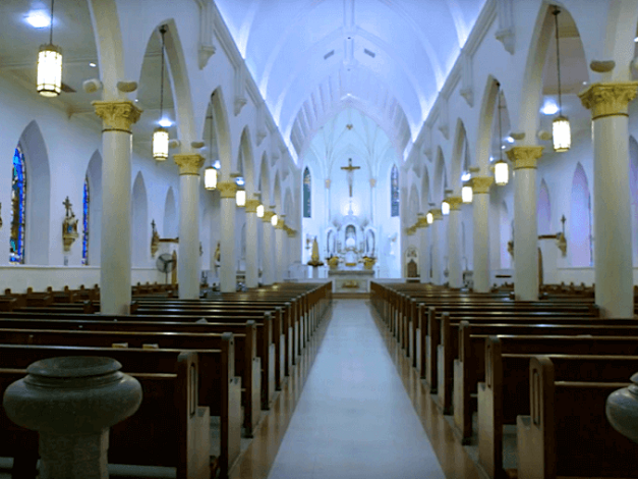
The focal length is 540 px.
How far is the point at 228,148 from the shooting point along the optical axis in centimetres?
1540

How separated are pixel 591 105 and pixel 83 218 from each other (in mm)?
15381

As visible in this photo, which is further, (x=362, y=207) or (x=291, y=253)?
(x=362, y=207)

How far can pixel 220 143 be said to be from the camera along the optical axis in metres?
15.4

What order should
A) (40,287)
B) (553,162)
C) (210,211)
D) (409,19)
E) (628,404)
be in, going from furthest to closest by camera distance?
(210,211) > (553,162) > (409,19) > (40,287) > (628,404)

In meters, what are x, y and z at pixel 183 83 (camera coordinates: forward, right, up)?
(11.29, -2.85, 3.29)

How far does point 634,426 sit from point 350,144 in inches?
1516

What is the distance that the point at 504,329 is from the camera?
208 inches

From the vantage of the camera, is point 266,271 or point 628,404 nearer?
point 628,404

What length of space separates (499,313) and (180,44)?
26.4 ft

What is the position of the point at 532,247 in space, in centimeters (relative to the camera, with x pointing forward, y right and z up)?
(1103, 431, -15)

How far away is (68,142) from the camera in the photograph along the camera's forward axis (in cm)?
1596

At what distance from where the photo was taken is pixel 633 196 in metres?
17.2

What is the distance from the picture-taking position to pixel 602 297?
7.70 m

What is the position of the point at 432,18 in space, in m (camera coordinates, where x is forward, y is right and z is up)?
(17.52, 3.67, 7.10)

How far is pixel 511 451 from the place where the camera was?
14.2ft

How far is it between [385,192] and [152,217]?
20.0 meters

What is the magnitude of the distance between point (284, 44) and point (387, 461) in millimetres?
18138

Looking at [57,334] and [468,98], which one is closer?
[57,334]

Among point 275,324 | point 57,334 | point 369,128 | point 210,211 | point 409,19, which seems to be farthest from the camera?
point 369,128

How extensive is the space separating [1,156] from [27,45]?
281 cm

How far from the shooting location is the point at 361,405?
595 cm

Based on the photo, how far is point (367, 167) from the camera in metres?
39.4
